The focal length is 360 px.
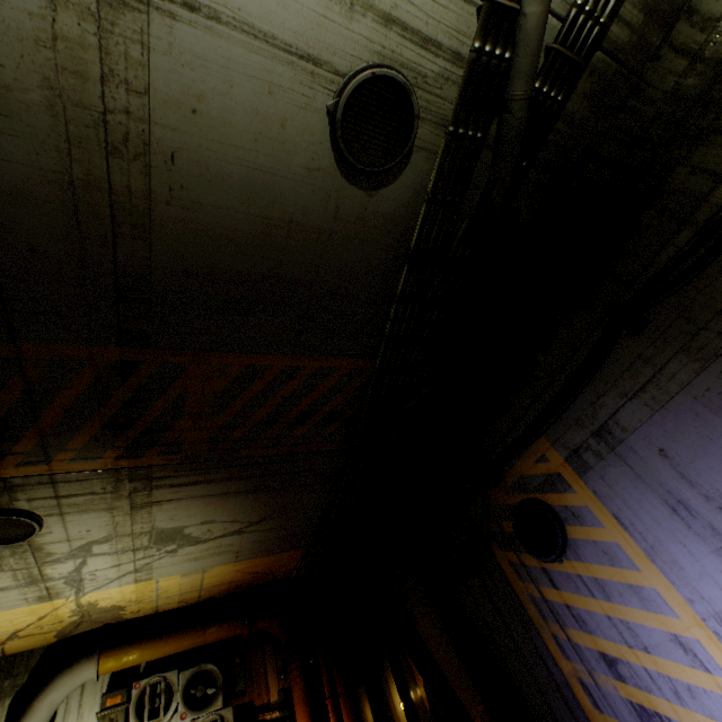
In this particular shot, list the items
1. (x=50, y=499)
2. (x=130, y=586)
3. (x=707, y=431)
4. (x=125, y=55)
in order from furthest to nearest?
(x=130, y=586) > (x=50, y=499) > (x=707, y=431) > (x=125, y=55)

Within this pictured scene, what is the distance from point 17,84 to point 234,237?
1.64 meters

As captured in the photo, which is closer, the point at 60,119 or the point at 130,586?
the point at 60,119

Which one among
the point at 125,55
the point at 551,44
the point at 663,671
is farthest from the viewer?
the point at 663,671

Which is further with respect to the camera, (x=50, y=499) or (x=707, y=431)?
(x=50, y=499)

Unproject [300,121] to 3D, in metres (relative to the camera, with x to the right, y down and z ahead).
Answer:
(-0.51, -2.02, 3.04)

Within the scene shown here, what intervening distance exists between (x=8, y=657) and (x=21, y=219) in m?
9.47

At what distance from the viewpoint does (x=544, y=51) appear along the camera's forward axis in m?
3.31

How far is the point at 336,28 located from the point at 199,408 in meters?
4.19

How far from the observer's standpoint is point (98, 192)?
9.50 feet

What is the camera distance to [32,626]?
6883 mm

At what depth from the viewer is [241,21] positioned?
8.32 feet

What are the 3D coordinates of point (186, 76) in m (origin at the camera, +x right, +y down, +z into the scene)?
(-1.27, -2.07, 2.62)

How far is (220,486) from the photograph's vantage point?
236 inches

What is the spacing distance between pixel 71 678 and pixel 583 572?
9305 millimetres

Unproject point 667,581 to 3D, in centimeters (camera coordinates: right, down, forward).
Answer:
(321, 231, 378)

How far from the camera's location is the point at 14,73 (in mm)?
2346

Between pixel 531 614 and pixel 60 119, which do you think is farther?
pixel 531 614

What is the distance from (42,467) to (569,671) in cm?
717

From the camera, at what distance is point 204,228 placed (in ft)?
10.9

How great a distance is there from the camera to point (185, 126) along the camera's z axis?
2809mm

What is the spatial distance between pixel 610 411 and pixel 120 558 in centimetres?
808

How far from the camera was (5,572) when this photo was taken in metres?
5.58
